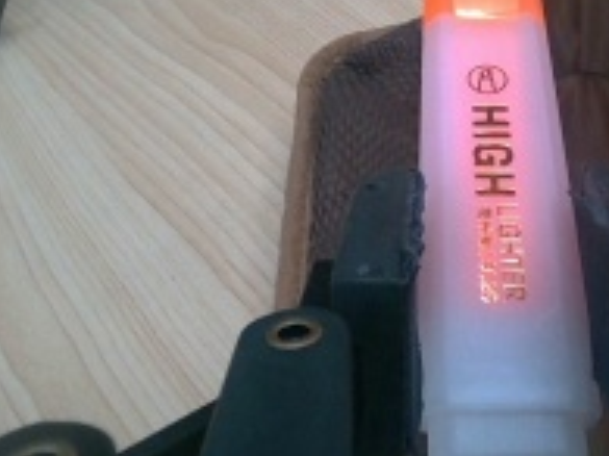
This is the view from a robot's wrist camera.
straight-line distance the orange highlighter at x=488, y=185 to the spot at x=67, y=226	21.9 centimetres.
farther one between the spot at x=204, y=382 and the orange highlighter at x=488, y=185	The spot at x=204, y=382.
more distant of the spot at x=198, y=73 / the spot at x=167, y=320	The spot at x=198, y=73.
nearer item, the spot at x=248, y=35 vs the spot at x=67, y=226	The spot at x=67, y=226.
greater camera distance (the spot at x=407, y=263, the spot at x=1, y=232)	The spot at x=1, y=232.
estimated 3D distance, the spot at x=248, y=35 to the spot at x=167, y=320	14.8 centimetres.
